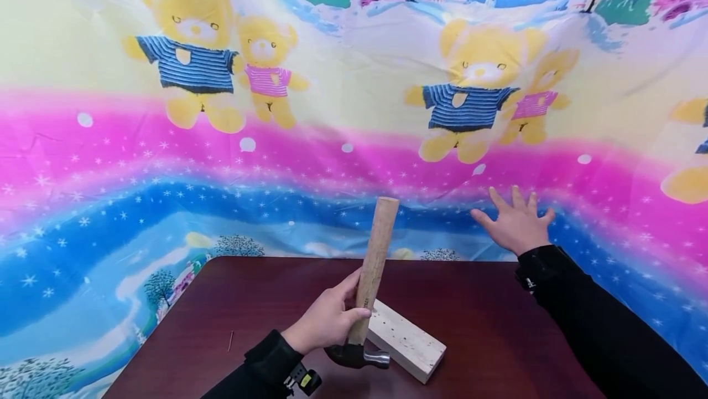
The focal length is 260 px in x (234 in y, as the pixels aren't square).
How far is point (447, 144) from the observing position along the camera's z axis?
2.011ft

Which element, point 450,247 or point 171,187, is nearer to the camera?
point 171,187

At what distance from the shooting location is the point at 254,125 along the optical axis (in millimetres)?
651

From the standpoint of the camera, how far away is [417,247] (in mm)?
838

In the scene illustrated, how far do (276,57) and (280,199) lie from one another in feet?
1.253

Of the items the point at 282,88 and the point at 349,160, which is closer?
the point at 282,88

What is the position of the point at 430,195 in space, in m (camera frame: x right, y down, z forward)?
(0.210, -0.014, 0.715)

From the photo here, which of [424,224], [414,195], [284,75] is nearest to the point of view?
[284,75]

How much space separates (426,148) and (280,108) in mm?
351

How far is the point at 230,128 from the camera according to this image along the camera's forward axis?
0.635m

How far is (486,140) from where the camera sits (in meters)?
0.615

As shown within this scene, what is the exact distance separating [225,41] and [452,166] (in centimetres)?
60.2

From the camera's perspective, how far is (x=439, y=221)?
2.611 feet

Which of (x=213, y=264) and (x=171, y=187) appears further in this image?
(x=213, y=264)

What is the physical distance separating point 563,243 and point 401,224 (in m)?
0.443

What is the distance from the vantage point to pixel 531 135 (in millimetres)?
647

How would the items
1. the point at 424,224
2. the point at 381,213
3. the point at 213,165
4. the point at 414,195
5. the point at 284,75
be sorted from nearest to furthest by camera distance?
the point at 381,213 → the point at 284,75 → the point at 213,165 → the point at 414,195 → the point at 424,224

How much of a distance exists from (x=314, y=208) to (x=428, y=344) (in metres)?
0.440

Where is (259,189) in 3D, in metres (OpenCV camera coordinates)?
(-0.252, -0.031, 0.703)

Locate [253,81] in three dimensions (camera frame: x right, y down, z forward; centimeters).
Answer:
(-21.3, -28.2, 55.9)

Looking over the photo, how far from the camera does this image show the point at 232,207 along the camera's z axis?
2.311ft

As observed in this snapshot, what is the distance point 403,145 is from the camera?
0.632 meters

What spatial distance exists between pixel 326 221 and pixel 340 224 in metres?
0.042
